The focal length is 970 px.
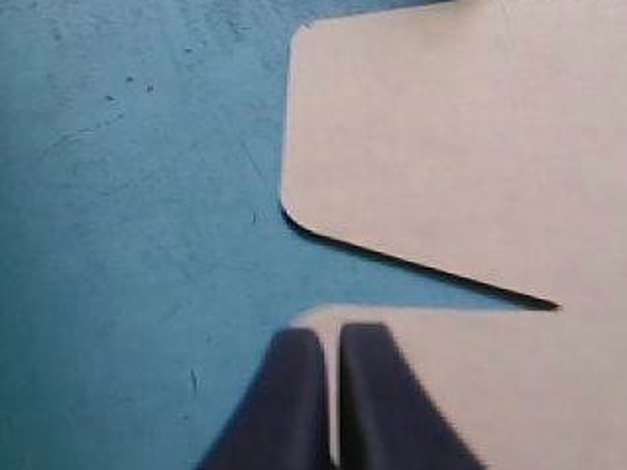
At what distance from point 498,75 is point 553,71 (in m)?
0.025

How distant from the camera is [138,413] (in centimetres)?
31.2

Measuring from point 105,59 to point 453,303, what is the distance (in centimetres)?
18.8

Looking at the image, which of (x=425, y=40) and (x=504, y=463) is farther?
(x=425, y=40)

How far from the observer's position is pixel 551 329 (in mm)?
335

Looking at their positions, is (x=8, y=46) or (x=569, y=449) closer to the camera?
(x=569, y=449)

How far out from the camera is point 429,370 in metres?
0.324

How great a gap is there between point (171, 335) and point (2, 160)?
0.108 meters

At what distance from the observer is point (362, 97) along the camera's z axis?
407 mm

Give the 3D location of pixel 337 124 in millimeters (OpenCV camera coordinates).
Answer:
(10, -45, 395)

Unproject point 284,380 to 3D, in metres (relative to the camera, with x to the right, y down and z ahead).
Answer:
(-0.003, 0.015, 0.102)

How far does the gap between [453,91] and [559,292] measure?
0.107 metres

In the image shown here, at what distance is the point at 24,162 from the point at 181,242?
75 mm

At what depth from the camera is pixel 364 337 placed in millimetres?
114

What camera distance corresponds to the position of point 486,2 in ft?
1.475

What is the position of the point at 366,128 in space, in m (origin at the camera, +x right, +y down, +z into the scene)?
(0.022, -0.043, 0.395)

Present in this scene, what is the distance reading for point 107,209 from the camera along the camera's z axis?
36.4 centimetres

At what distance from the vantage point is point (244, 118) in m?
0.397

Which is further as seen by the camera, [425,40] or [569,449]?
[425,40]

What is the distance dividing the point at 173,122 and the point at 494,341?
156 mm

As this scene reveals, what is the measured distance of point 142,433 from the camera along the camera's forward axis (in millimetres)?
307
